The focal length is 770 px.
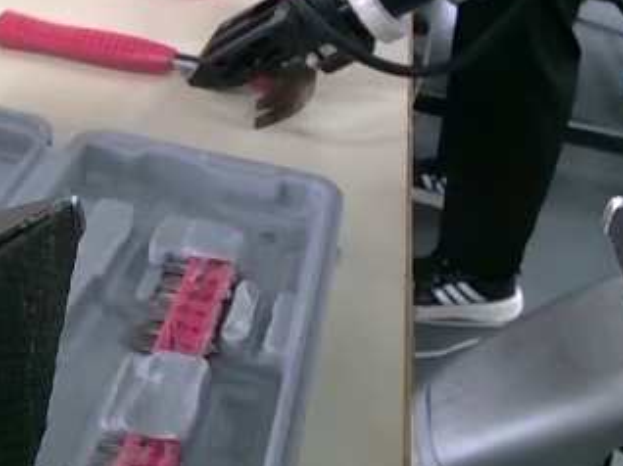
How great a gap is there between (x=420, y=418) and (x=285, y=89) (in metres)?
0.211

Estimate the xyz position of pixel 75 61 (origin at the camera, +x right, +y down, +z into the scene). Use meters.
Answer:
(-0.127, -0.092, 0.406)

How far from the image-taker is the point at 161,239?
0.289m

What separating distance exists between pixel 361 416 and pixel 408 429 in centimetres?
1.6

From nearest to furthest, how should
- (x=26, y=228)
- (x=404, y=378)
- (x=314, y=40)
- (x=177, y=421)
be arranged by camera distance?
(x=26, y=228) → (x=177, y=421) → (x=404, y=378) → (x=314, y=40)

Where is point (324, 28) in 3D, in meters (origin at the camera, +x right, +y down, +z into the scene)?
(0.006, -0.096, 0.357)

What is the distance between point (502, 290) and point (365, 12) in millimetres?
1013

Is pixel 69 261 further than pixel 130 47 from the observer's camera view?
No

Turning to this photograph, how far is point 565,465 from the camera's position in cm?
42.3

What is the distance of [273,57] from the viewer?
387 mm

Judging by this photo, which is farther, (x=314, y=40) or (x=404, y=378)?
(x=314, y=40)

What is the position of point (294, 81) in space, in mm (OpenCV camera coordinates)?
(-9, -80, 400)

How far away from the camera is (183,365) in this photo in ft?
0.806

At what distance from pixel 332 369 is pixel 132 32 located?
25.8 cm

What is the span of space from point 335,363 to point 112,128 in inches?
6.48

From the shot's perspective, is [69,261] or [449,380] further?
[449,380]

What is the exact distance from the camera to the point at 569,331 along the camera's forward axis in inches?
16.70

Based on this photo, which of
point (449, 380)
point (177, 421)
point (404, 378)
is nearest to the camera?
point (177, 421)

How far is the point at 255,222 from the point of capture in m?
0.319

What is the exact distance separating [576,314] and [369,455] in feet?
0.702

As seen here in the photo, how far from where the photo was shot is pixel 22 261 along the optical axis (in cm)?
8.0

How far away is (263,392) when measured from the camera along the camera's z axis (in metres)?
0.254

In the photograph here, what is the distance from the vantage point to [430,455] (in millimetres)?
455
